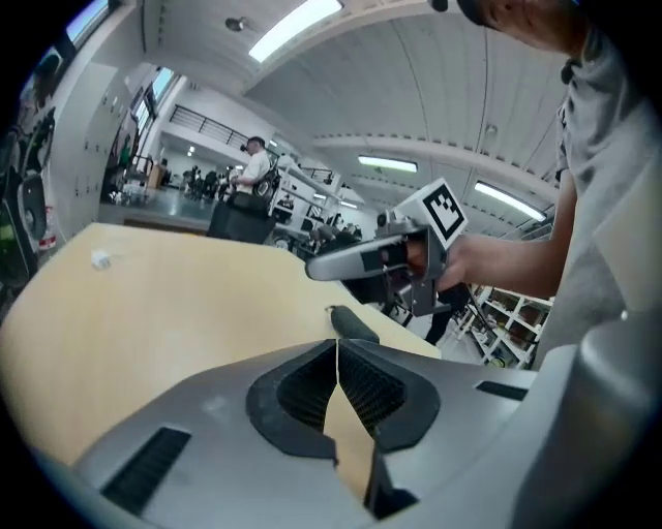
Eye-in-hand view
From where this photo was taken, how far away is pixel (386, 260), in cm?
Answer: approximately 16.0 centimetres
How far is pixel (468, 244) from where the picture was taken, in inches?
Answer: approximately 6.2 inches
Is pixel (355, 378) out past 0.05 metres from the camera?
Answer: yes
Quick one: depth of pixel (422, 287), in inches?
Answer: approximately 6.6 inches
